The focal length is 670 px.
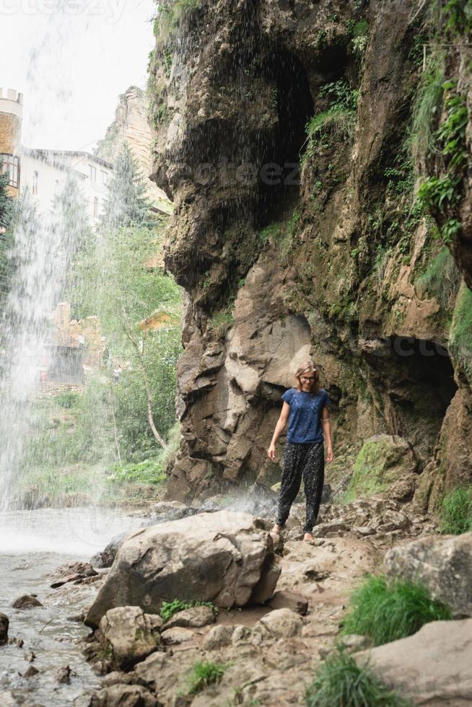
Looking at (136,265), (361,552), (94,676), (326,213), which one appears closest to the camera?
(94,676)

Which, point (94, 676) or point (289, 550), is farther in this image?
point (289, 550)

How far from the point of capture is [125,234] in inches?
1259

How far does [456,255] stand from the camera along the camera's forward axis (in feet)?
19.6

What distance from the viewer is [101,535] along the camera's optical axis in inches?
666

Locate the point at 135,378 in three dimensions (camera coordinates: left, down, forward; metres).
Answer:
(4.88, 1.21, 32.47)

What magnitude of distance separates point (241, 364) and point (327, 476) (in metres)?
4.48

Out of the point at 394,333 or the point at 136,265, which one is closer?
the point at 394,333

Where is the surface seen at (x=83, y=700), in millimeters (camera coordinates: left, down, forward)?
(1087, 2469, 4770)

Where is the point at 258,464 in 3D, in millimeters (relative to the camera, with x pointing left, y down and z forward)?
(-555, 2796, 16906)

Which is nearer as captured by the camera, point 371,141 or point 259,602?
point 259,602

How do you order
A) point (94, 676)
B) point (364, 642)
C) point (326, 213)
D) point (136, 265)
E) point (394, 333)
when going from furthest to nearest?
point (136, 265) → point (326, 213) → point (394, 333) → point (94, 676) → point (364, 642)

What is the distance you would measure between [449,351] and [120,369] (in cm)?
2823

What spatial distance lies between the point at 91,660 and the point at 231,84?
44.5 ft

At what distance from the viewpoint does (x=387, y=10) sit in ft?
34.7

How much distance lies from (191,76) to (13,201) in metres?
27.5

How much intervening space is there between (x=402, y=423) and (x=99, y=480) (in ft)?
69.7

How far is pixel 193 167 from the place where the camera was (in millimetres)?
17234

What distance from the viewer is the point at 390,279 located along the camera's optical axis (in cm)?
1070

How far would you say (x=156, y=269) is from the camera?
31891 mm

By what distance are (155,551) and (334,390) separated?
343 inches

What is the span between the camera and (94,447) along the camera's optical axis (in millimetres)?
33562

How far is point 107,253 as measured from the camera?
104ft
